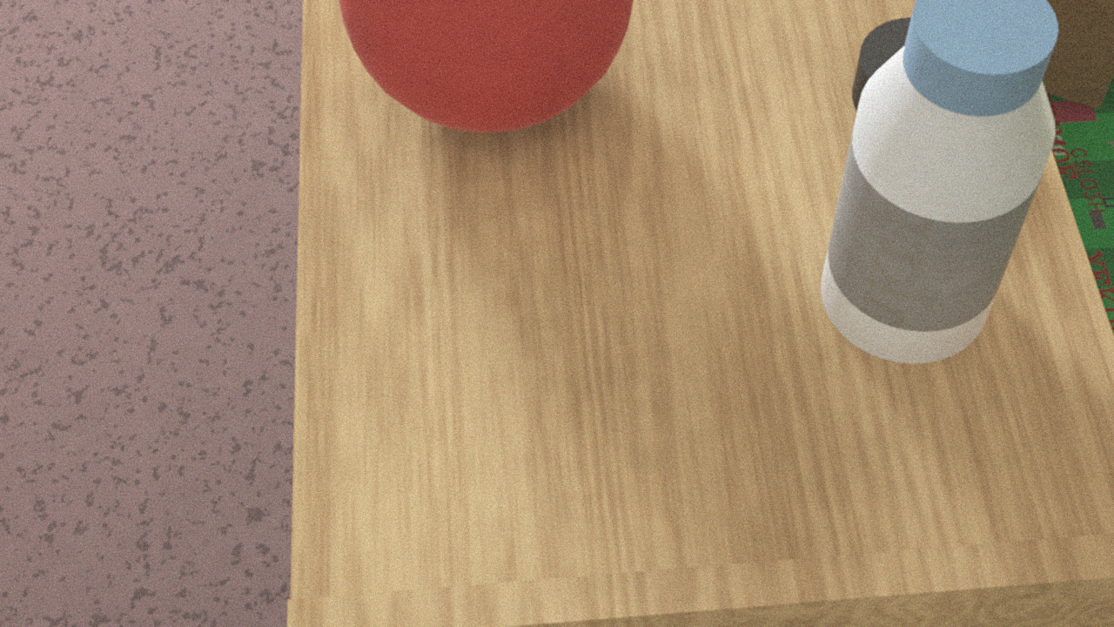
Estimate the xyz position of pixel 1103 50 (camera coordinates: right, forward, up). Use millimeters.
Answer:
(272, 761, 131)

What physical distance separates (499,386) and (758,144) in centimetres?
10.7

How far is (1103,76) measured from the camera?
0.77 meters

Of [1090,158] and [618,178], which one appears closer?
[618,178]

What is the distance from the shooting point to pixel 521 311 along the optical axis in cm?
40.3

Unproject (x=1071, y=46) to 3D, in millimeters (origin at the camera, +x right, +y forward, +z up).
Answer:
(258, 767, 134)

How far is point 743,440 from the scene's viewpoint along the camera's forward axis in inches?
14.97

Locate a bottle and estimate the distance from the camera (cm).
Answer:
(941, 178), 33.3 cm

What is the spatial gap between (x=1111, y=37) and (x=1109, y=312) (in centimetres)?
13.9

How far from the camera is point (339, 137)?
43.8 cm

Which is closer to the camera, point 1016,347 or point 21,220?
point 1016,347

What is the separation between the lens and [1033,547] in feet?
1.19

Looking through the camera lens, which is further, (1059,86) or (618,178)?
(1059,86)

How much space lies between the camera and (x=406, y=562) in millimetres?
364

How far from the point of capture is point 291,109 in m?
1.71

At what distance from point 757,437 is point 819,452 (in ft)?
0.05

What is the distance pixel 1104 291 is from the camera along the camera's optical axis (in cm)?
73.1

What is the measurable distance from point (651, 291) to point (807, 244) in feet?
0.15
